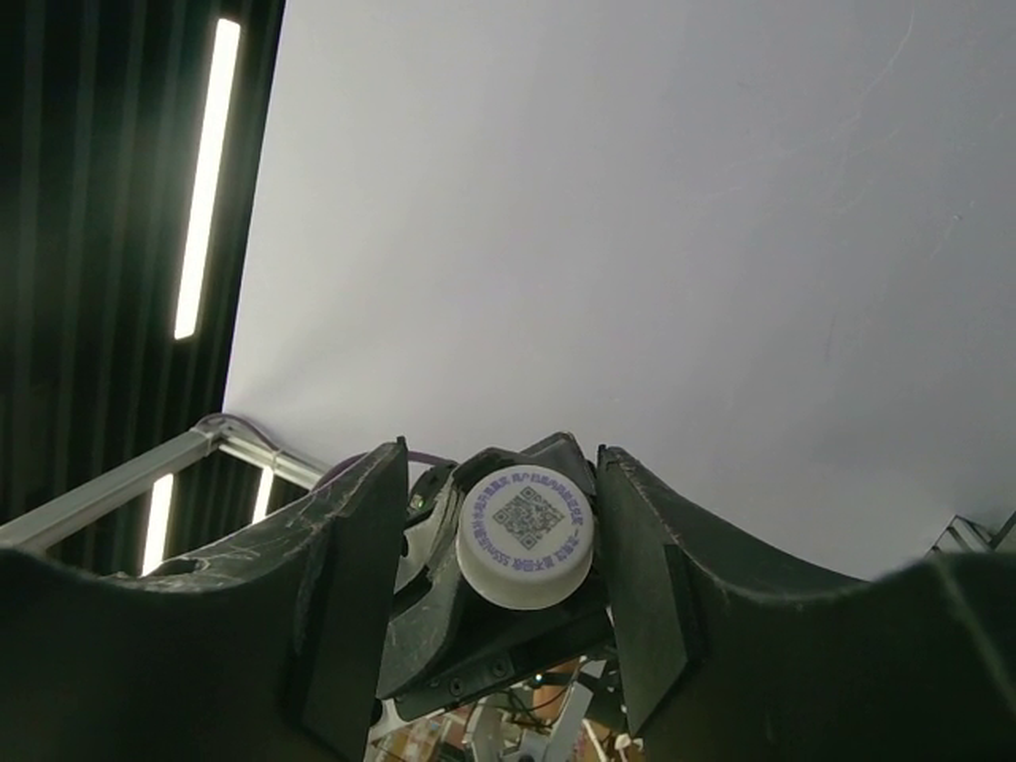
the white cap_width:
2.8 cm.
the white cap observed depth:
12.7 cm.
